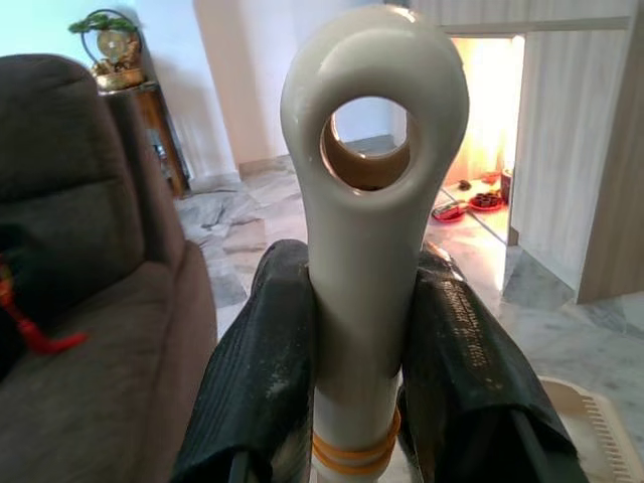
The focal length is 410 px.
From this vantage point, how far off is the point at <324, 204> in cm?
6.6 centimetres
As seen in the photo, which lies farther from the camera: the point at <91, 203> or the point at <337, 334>?
the point at <91, 203>
checking depth order, the point at <53, 286> or the point at <308, 206> nearer the camera?
the point at <308, 206>
Which is more close to camera, the point at <66, 175> or the point at <578, 66>?
the point at <66, 175>
Report the point-to-point distance between the point at <578, 66> and the point at <53, 286>. Measure in cm.
139.2 centimetres
